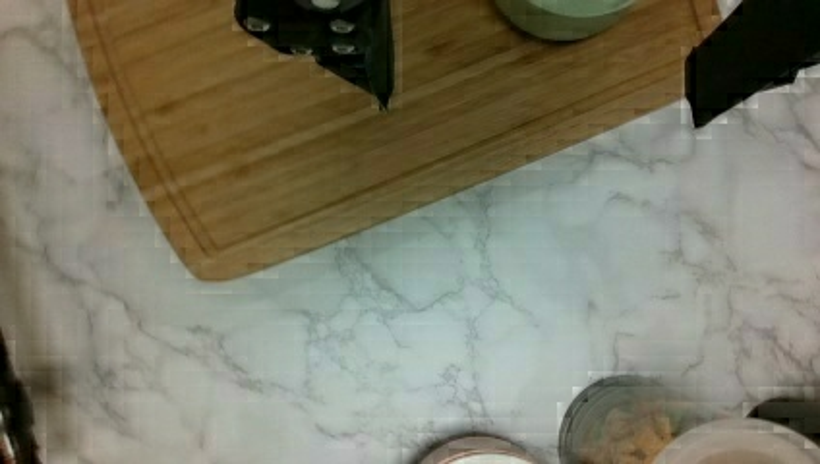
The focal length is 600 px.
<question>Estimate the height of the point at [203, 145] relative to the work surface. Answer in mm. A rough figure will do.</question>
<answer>17 mm.</answer>
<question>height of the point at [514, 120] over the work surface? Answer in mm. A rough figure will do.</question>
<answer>16 mm.</answer>
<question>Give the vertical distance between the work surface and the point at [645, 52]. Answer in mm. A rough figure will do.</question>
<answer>20 mm.</answer>
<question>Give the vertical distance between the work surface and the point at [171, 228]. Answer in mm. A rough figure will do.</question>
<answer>17 mm.</answer>
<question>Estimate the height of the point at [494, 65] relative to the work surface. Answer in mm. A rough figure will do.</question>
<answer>20 mm.</answer>
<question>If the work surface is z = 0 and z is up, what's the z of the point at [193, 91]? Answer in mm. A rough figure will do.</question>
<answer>17 mm.</answer>
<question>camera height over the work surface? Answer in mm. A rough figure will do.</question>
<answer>413 mm.</answer>
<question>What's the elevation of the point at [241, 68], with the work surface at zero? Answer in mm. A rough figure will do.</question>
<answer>18 mm.</answer>
